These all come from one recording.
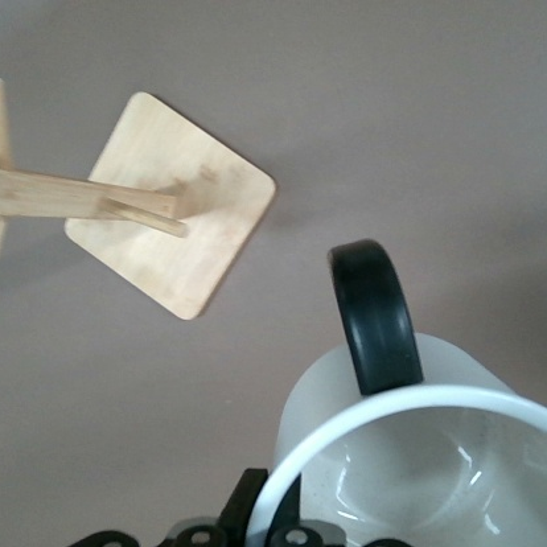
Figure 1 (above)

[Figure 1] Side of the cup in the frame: right.
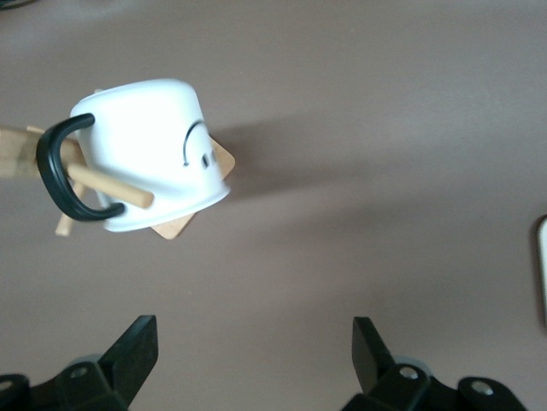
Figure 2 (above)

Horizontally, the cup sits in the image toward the left.
